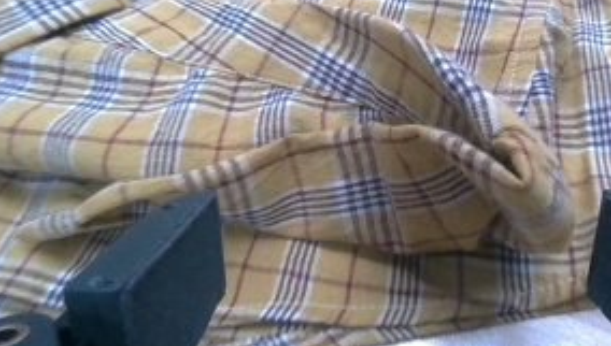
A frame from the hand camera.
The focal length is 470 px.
<question>quick q: the spot at (308,231) farther from cam than the shirt at (427,166)? (yes/no)</question>
<answer>Yes</answer>
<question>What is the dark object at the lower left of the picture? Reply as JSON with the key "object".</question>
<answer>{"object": "gripper finger"}</answer>
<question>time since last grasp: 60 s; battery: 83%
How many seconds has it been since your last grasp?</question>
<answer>60 seconds</answer>
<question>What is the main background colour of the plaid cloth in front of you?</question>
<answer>Mustard yellow</answer>
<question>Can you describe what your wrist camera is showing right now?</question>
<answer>A crumpled piece of plaid fabric fills most of the view, with a raised fold running across the middle. Dark gripper fingers show at the lower left and at the right edge, and a bit of a pale surface is visible at the bottom right.</answer>
